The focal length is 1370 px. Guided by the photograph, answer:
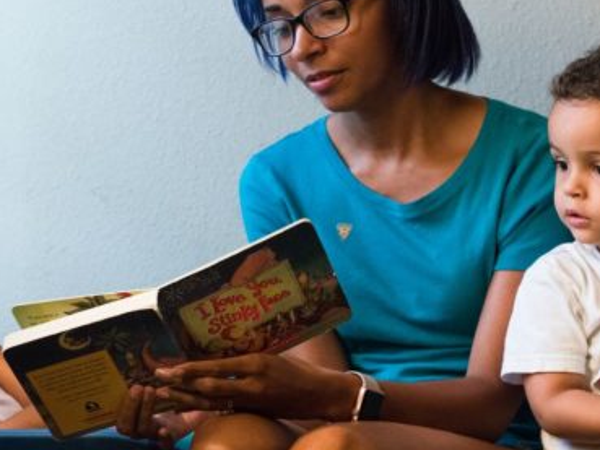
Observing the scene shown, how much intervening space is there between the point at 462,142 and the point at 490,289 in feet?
0.71

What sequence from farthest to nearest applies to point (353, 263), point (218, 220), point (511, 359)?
1. point (218, 220)
2. point (353, 263)
3. point (511, 359)

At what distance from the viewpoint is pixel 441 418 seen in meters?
1.65

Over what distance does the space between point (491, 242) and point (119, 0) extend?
83cm

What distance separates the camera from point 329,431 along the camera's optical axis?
1489mm

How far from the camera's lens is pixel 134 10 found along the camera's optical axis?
7.40 ft

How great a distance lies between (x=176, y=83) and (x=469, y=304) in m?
0.71

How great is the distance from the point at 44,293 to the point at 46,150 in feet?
0.79

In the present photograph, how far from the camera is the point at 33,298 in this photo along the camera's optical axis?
2.35 metres

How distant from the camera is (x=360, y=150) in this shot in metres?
1.89

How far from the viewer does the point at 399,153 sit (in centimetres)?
187

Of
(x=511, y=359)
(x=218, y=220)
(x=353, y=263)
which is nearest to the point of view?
(x=511, y=359)

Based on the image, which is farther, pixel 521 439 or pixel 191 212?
pixel 191 212

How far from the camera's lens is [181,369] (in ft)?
4.99

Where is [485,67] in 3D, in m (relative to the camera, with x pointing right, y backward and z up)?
(0.29, -2.15, 0.25)

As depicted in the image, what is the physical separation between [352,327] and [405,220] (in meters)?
0.17

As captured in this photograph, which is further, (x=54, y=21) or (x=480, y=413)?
(x=54, y=21)

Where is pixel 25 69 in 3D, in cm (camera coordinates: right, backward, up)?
(-46, -230, 26)

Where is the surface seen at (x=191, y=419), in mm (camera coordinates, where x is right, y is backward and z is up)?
(-134, -1709, -241)

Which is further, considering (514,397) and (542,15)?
(542,15)

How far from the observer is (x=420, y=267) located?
5.93 ft

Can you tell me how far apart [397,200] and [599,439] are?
1.59 ft

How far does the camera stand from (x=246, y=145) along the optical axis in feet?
7.35
